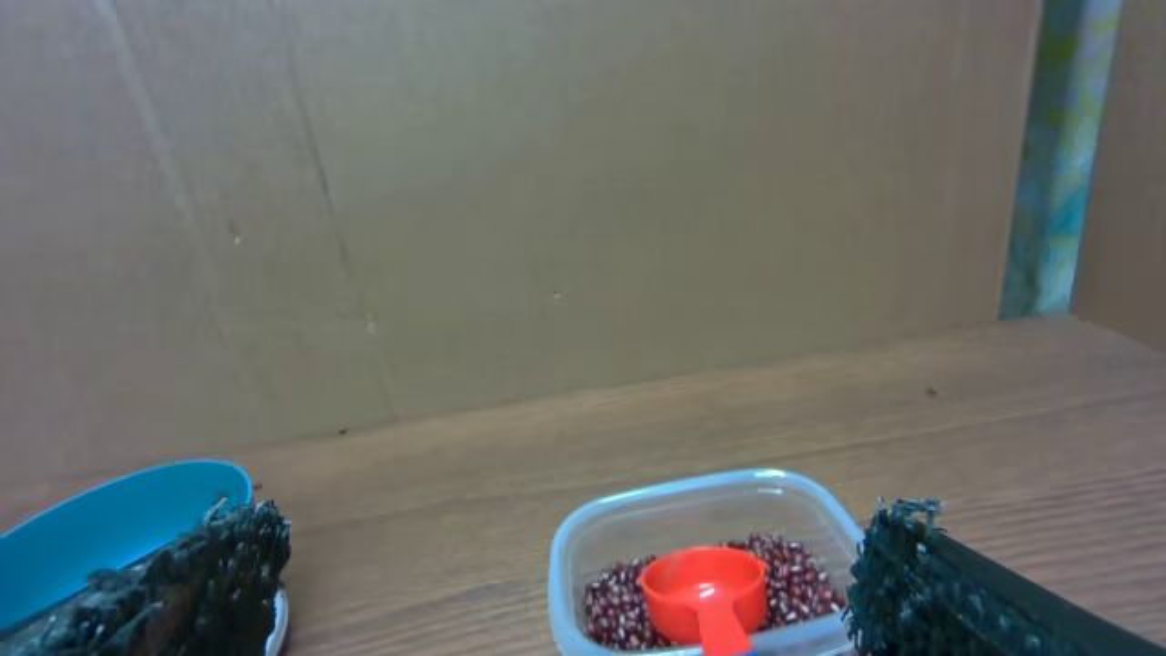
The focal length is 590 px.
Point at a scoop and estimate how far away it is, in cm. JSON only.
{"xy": [702, 584], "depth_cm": 33.0}
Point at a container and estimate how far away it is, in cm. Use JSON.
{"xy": [698, 511], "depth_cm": 34.8}
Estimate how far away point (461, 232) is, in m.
0.563
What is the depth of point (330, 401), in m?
0.621
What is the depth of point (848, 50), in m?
0.519
